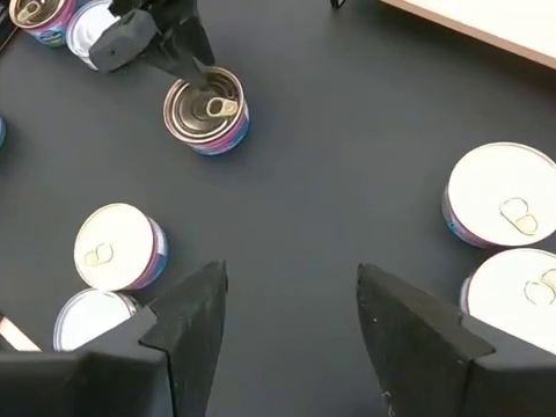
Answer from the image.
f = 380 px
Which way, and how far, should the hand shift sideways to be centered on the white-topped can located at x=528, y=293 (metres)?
right: 0.193 m
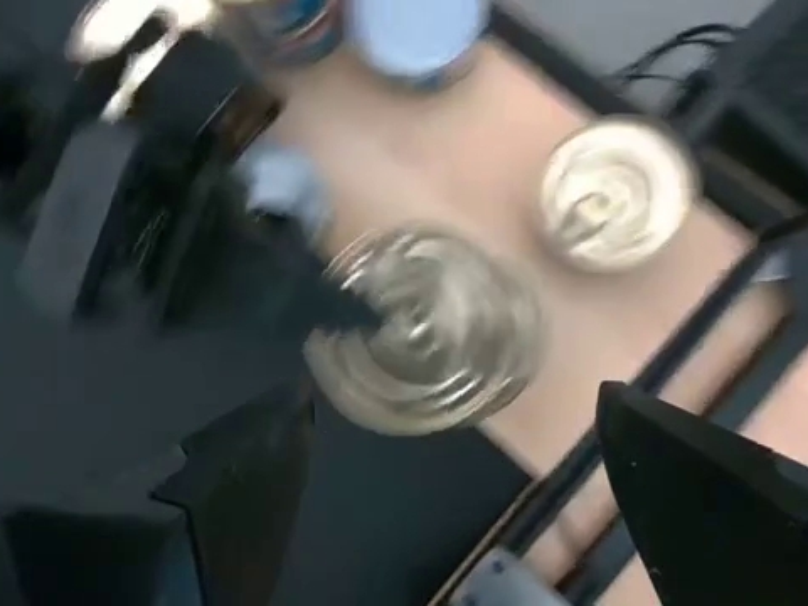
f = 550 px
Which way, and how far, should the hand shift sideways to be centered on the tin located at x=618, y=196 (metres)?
right: 0.105 m
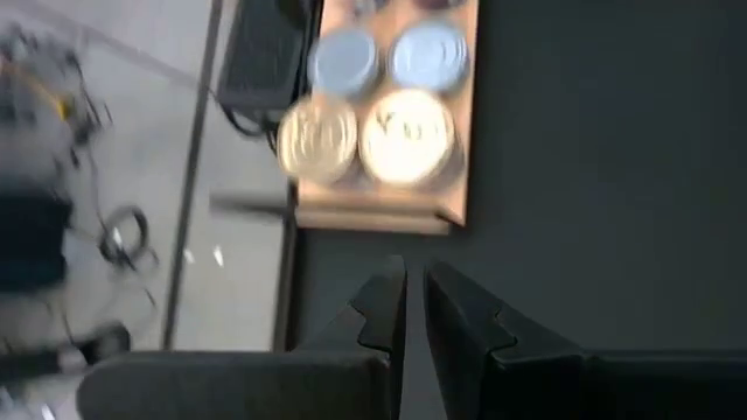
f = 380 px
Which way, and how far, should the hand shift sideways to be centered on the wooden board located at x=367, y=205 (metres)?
left: 0.021 m
